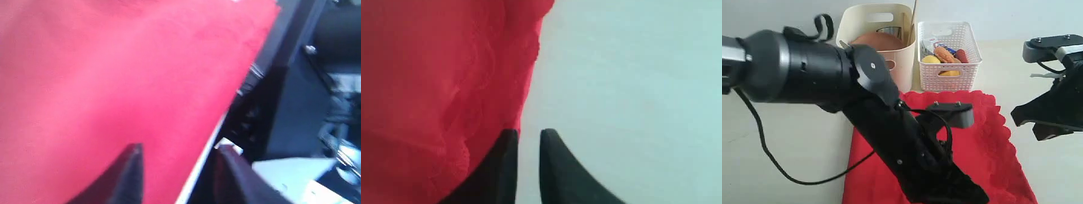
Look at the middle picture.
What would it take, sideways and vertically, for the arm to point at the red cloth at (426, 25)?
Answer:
7.9cm to the left; 2.3cm up.
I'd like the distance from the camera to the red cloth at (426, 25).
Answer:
Around 23.3cm.
